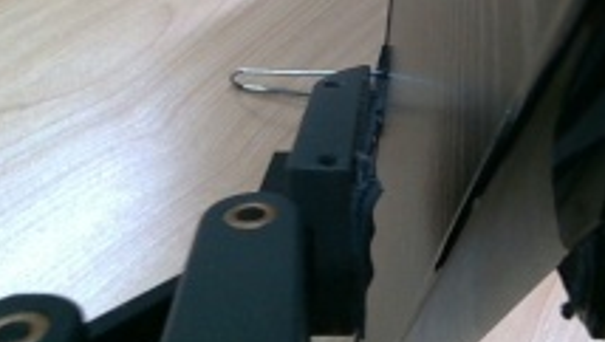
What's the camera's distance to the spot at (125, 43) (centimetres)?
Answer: 28.9 centimetres
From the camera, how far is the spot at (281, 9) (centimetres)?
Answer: 32.3 centimetres
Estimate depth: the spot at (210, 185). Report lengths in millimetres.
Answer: 273 millimetres
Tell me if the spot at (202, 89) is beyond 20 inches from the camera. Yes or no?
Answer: No
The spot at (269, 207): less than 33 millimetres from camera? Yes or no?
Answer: No
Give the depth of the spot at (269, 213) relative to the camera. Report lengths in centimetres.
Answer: 7.6 centimetres
